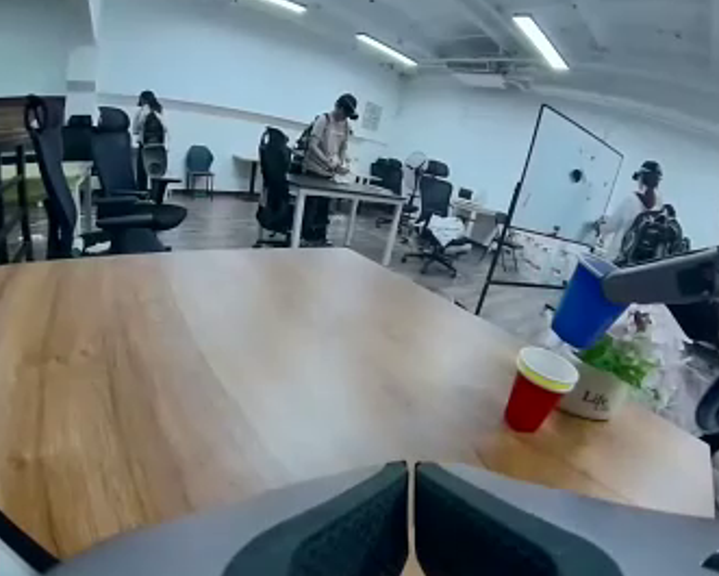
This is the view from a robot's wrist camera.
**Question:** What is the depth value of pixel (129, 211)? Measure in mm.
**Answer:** Its depth is about 1928 mm.

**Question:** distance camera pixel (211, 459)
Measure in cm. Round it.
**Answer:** About 26 cm from the camera.

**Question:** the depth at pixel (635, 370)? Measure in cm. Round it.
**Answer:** Approximately 31 cm.

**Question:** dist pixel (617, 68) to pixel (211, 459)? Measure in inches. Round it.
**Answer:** ~226 in

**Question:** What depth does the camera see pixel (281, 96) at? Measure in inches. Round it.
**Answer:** Maybe 208 in.

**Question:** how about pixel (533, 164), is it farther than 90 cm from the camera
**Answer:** yes

